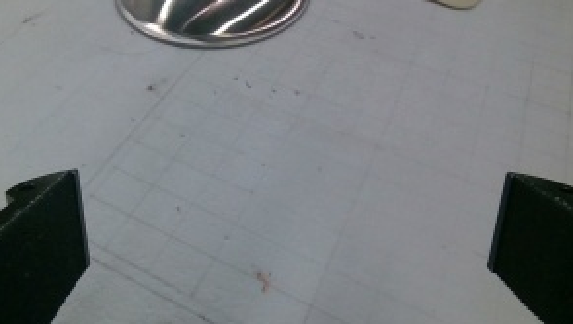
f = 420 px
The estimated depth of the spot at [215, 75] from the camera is 263 mm.
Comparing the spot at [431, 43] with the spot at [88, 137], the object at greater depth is the spot at [431, 43].
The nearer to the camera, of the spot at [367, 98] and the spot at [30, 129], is the spot at [30, 129].
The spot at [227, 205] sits 207 mm from the camera.
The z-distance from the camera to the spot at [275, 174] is 221 mm.
